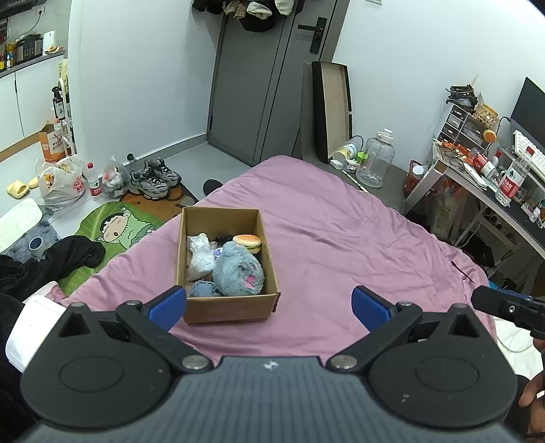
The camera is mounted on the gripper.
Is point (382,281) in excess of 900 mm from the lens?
nope
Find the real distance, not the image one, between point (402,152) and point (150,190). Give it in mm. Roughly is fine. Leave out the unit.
1295
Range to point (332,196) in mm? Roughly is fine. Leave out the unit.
734
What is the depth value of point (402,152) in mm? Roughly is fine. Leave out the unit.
1091
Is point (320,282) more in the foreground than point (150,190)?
yep
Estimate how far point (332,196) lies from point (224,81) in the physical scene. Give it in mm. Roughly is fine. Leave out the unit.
1238
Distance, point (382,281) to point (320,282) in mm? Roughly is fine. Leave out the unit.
156
